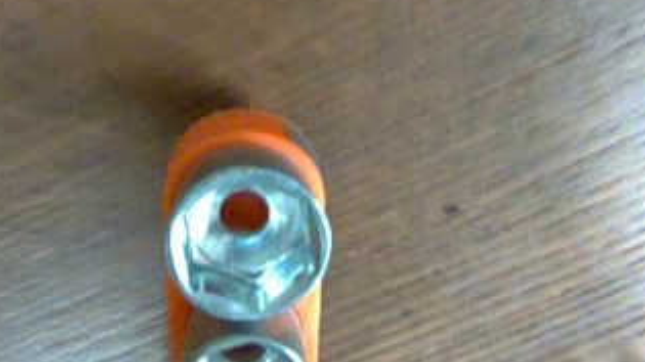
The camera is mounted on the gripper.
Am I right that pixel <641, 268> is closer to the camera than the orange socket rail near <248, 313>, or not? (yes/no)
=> No.
